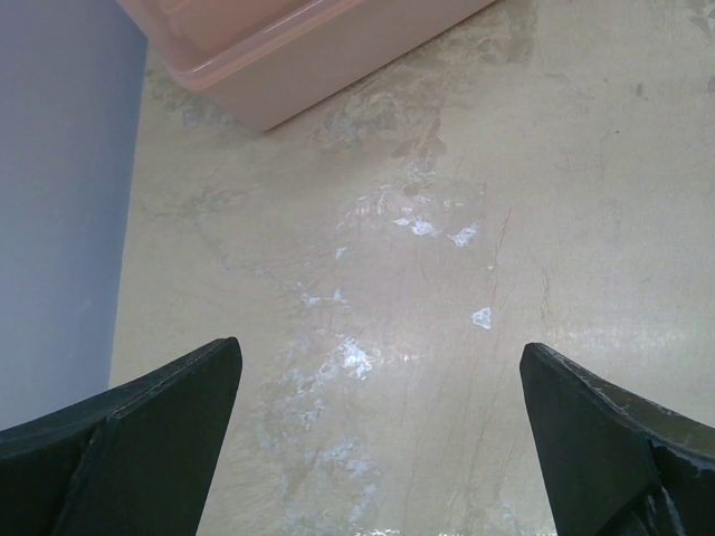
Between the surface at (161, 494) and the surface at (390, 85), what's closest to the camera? the surface at (161, 494)
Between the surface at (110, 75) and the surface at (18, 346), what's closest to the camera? the surface at (18, 346)
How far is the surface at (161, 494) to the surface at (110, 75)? ~50.6 cm
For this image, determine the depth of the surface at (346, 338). Close to 40.8 cm.
